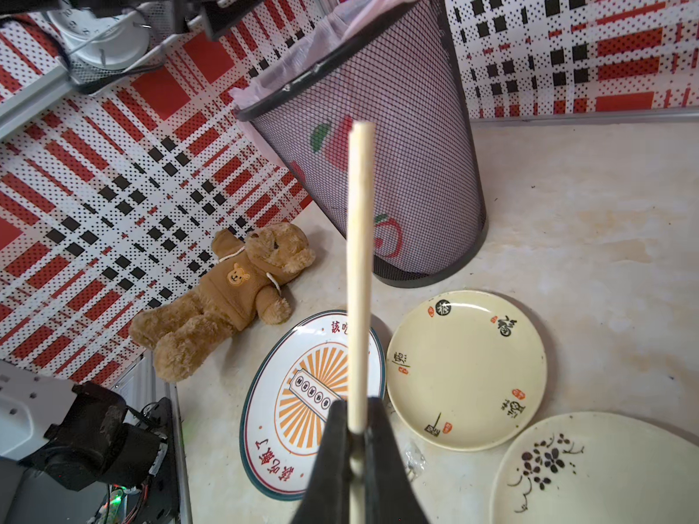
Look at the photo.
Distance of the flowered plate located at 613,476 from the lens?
0.201 m
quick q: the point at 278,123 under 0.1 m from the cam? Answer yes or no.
no
